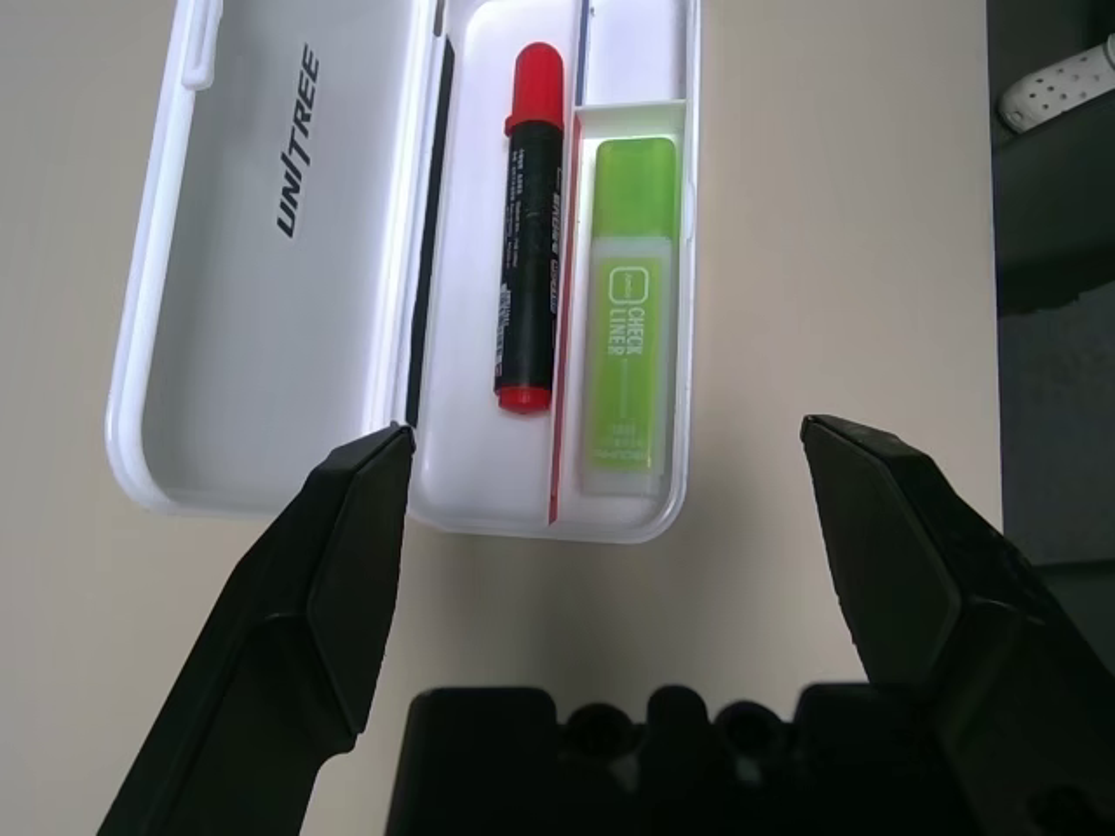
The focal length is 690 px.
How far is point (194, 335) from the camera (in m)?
0.14
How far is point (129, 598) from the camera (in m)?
0.22
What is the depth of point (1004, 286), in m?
0.38
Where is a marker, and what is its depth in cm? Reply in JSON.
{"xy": [535, 122], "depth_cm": 21.9}
